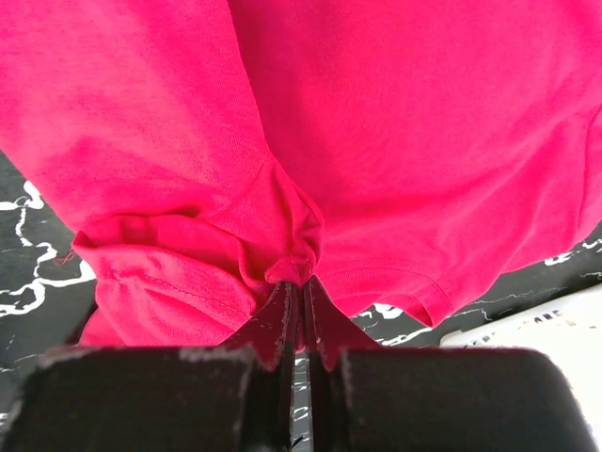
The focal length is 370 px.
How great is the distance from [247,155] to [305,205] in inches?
1.34

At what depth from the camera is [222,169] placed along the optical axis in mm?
152

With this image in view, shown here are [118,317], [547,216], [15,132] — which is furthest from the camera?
[547,216]

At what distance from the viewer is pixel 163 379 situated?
3.2cm

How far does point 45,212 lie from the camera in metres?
0.17

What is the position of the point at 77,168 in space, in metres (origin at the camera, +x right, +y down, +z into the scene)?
(-0.093, -0.025, 0.149)

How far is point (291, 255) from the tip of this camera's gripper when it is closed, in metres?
0.01

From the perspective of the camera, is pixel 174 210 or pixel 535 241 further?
pixel 535 241

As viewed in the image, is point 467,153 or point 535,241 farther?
point 535,241

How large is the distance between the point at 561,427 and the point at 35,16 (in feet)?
0.54

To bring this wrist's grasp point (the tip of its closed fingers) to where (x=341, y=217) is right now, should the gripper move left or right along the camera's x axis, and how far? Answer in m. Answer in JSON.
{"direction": "right", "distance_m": 0.022}

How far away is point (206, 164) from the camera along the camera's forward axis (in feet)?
0.49

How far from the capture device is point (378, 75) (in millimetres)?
165

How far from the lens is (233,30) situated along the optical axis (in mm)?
128

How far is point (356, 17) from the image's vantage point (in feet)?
0.48

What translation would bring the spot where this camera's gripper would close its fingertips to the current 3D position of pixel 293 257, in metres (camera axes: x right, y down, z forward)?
(-0.003, -0.008, 0.005)

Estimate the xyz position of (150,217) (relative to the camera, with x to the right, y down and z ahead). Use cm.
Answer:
(-7.0, -0.6, 16.5)

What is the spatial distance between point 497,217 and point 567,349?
0.706 feet

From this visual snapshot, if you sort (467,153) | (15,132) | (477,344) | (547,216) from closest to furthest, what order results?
(15,132) < (467,153) < (547,216) < (477,344)

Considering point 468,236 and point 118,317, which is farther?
point 468,236

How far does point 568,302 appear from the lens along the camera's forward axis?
1.131 ft

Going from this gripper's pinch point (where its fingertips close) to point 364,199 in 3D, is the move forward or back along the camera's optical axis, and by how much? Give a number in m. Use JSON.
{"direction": "forward", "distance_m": 0.057}

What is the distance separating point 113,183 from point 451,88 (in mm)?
163

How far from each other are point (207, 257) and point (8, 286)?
112 millimetres

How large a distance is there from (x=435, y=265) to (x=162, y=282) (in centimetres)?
17.7

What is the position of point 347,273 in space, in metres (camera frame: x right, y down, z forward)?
(0.027, 0.028, 0.237)

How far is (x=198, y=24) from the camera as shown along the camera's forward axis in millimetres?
124
